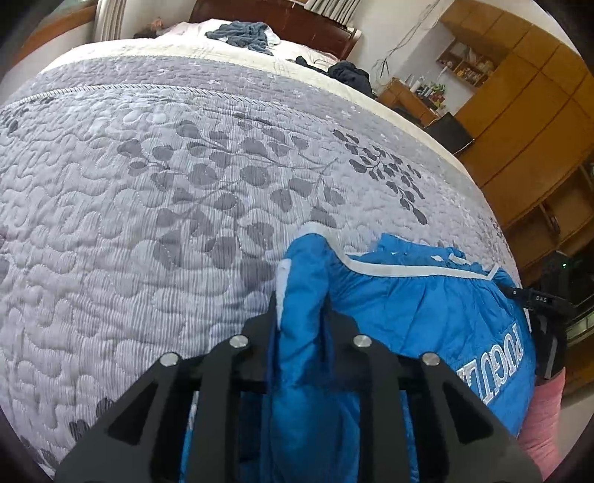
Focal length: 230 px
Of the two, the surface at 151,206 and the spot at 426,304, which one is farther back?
The spot at 426,304.
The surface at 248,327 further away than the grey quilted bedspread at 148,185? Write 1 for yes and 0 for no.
0
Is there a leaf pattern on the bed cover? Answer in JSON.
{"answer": "yes"}
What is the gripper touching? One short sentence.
The gripper is holding a piece of blue fabric with white trim.
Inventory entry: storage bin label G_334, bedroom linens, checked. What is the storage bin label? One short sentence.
The storage bin label is G_334.
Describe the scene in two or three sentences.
A black gripper holds a blue garment with white trim and white lettering over a bed with a grey quilted, leaf-patterned cover. Dark clothes lie at the far end of the bed near a wooden headboard. Wooden cabinets and shelves stand on the right, and another black gripper is at the right edge.
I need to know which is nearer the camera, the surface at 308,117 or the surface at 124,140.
The surface at 124,140.
